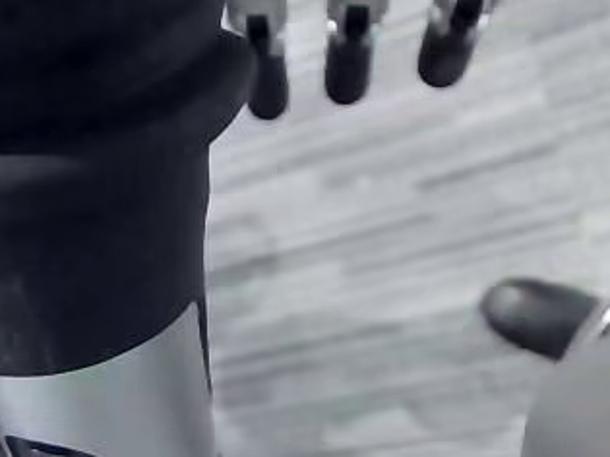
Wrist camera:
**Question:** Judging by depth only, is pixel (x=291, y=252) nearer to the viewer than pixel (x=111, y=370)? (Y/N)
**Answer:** N.

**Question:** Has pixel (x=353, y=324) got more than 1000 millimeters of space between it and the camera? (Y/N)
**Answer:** N.

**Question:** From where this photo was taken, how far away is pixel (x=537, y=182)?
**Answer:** Approx. 553 millimeters.

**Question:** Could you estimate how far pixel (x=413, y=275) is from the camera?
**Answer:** Approx. 588 millimeters.

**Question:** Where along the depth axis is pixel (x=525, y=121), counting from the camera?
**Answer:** Approx. 560 millimeters.

